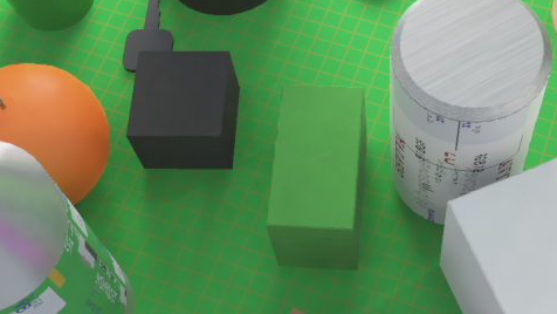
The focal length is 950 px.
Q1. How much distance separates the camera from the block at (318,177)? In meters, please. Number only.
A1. 0.43

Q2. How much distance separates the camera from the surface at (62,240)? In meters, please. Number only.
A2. 0.37

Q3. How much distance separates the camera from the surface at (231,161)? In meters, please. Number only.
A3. 0.50

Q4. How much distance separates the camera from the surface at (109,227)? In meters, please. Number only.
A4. 0.50

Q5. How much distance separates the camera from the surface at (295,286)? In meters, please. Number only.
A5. 0.47

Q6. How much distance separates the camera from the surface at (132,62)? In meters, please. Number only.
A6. 0.54

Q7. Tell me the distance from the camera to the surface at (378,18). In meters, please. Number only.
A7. 0.53

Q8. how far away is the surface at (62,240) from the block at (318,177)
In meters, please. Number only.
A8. 0.12

